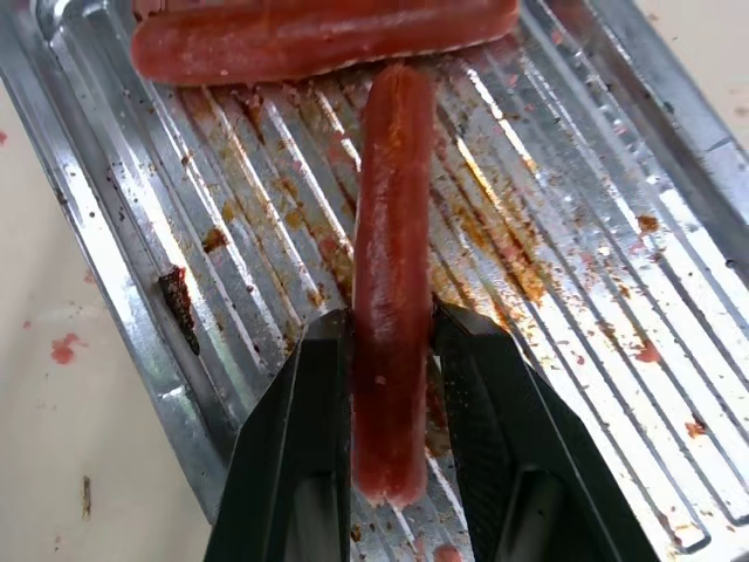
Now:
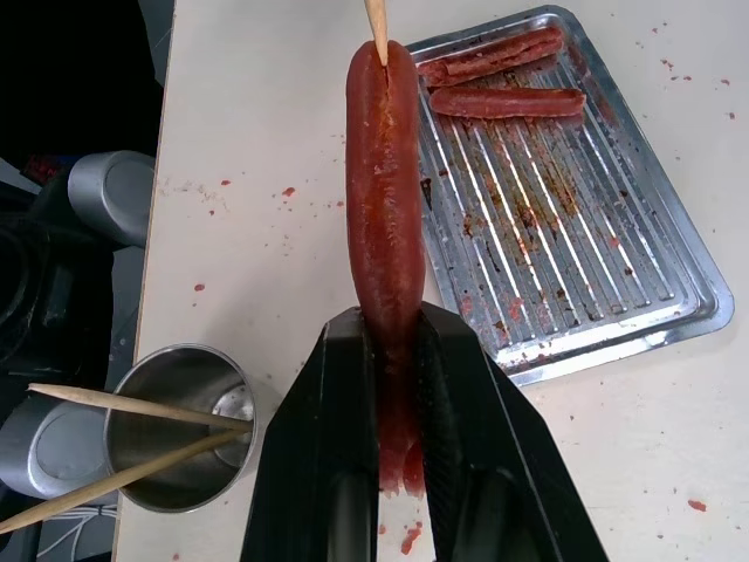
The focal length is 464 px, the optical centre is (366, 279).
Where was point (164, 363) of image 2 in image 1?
out of view
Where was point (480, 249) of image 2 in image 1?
hidden
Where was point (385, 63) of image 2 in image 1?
moved
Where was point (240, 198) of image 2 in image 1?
out of view
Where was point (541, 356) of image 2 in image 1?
out of view
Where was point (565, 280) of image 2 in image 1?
hidden
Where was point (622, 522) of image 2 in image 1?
out of view
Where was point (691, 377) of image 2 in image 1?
out of view
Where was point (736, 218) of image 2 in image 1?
out of view
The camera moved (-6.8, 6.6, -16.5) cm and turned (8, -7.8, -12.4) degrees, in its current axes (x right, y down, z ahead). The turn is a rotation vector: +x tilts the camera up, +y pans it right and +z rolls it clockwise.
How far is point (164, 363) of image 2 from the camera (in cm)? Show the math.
In image 1: out of view, so can't triangulate
Estimated depth ≈ 20.9 cm
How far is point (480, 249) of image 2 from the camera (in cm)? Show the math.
In image 1: hidden, so can't triangulate
Estimated depth ≈ 26.4 cm
